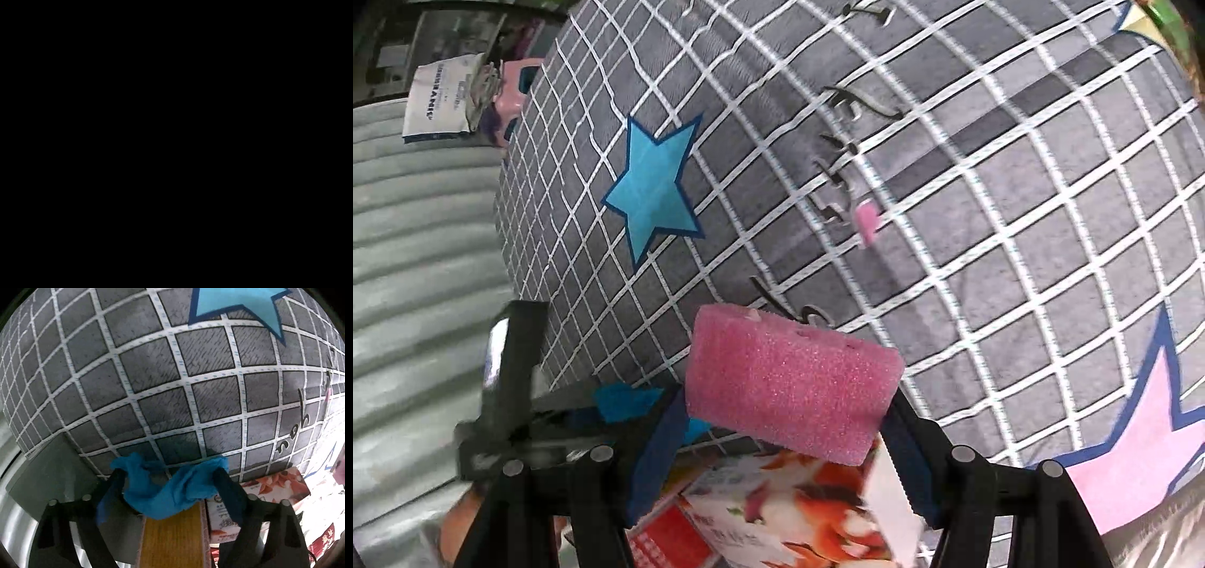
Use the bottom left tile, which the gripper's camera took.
viewer distance to the crumpled blue cloth at x=170, y=493: 4in
depth to point x=234, y=431: 4in
depth to point x=165, y=450: 5in
point x=233, y=490–the crumpled blue cloth at x=170, y=493 distance: 2in
point x=128, y=379 z distance from camera: 4in
farther from viewpoint point x=131, y=538 vs point x=241, y=405: Point x=131, y=538
